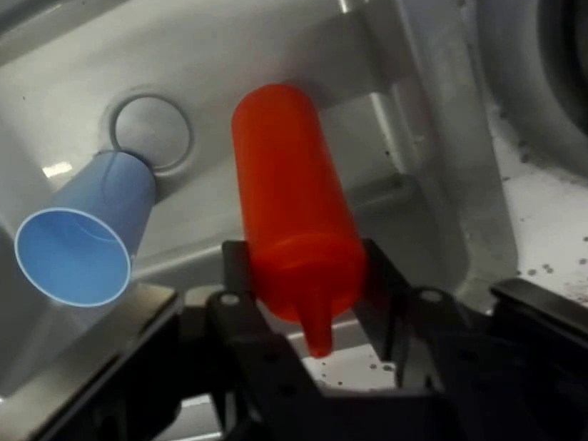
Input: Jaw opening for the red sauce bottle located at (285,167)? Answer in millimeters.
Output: 33
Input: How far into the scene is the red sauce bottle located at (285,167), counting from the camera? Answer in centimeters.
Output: 17.2
